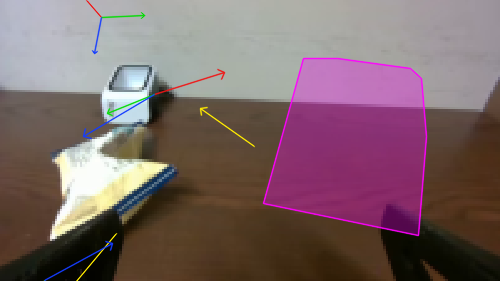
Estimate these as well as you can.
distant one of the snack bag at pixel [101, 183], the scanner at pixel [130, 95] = scanner
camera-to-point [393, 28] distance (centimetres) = 52.1
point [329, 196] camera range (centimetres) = 34.2
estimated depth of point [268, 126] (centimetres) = 50.3
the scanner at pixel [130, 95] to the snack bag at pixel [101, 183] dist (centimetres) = 25.9
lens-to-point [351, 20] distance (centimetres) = 51.5
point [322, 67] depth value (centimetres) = 56.6
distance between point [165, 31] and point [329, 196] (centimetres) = 46.3
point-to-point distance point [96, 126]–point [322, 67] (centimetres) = 48.5
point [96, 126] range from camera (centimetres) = 48.6
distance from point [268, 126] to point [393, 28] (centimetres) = 33.2
